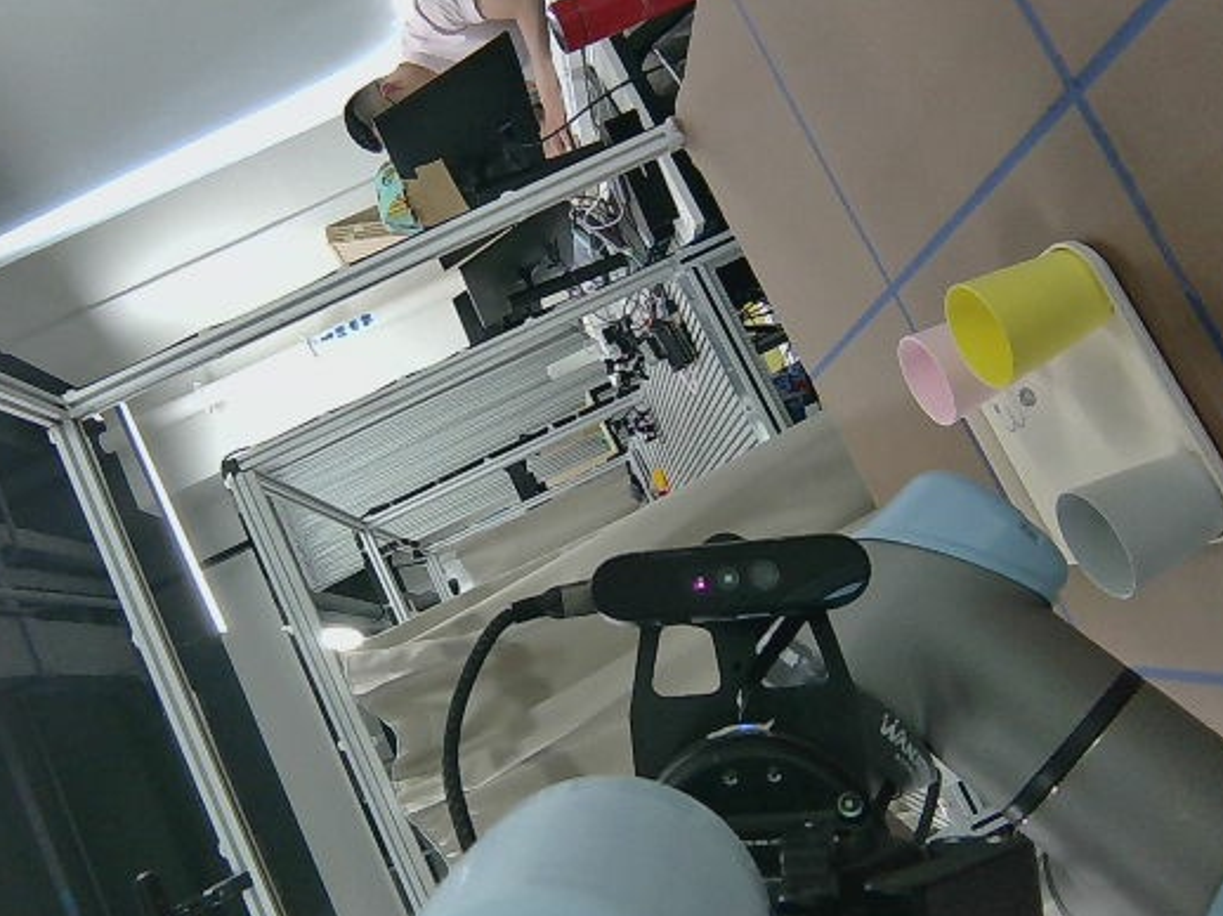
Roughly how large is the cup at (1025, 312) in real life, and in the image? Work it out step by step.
Real span ≈ 9.7 cm
Edges: (960, 346), (1097, 277)
Span in pixels = √((1097 − 960)² + (346 − 277)²) = 153 px
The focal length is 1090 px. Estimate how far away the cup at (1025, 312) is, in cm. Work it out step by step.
Distance from the camera = focal length × real span ÷ span in pixels = 1090 × 9.7 ÷ 153 = 69.1 cm
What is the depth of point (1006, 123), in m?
0.736
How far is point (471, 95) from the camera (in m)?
2.209
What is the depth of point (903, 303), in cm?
103.9
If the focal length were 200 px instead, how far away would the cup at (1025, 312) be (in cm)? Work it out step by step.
Distance from the camera = focal length × real span ÷ span in pixels = 200 × 9.7 ÷ 153 = 12.7 cm
